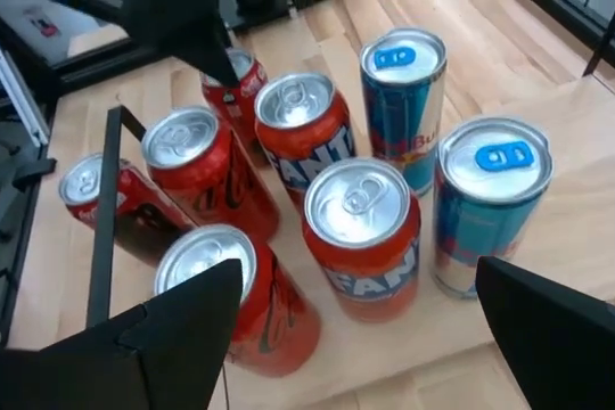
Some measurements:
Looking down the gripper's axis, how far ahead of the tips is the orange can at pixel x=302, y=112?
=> 14.8 cm.
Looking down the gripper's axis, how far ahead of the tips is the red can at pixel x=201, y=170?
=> 13.4 cm.
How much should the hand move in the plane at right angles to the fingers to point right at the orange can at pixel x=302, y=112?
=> 2.7 cm left, 3.0 cm up.
